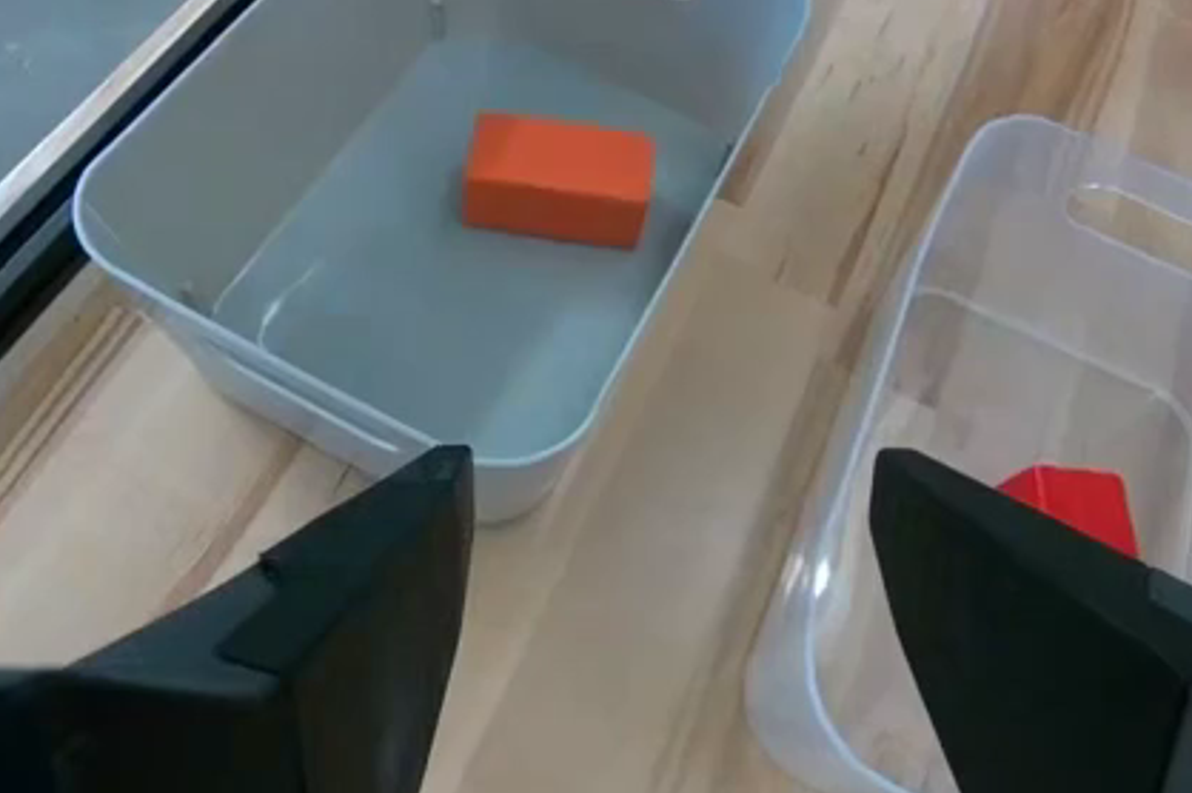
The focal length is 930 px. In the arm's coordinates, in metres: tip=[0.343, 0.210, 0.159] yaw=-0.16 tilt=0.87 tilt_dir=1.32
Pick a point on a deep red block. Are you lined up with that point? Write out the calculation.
Deep red block: pixel (1076, 494)
Going straight down, the gripper lands at: (577, 704)
Offset right in the picture: about 0.147 m
Offset up in the picture: about 0.057 m
Picture right, in the arm's axes = (cos(yaw), sin(yaw)) = (cos(-0.16), sin(-0.16)) = (0.987, -0.159)
Picture up, in the arm's axes = (-sin(yaw), cos(yaw)) = (0.159, 0.987)
Move = offset right * picture right + offset up * picture up = 0.147 * (0.987, -0.159) + 0.057 * (0.159, 0.987) = (0.154, 0.033) m
Target = tip + move = (0.343, 0.210) + (0.154, 0.033) = (0.497, 0.243) m
Length of the move = sqrt(0.154^2 + 0.033^2) = 0.157 m
Lined up (within 0.02 m)? 0.157 >= 0.02, so no
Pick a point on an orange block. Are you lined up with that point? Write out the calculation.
Orange block: pixel (557, 172)
Going straight down, the gripper lands at: (577, 704)
Offset right in the picture: about -0.012 m
Offset up in the picture: about 0.159 m
Picture right, in the arm's axes = (cos(yaw), sin(yaw)) = (cos(-0.16), sin(-0.16)) = (0.987, -0.159)
Picture up, in the arm's axes = (-sin(yaw), cos(yaw)) = (0.159, 0.987)
Move = offset right * picture right + offset up * picture up = -0.012 * (0.987, -0.159) + 0.159 * (0.159, 0.987) = (0.013, 0.159) m
Target = tip + move = (0.343, 0.210) + (0.013, 0.159) = (0.356, 0.369) m
Length of the move = sqrt(0.013^2 + 0.159^2) = 0.160 m
Lined up (within 0.02 m)? 0.160 >= 0.02, so no
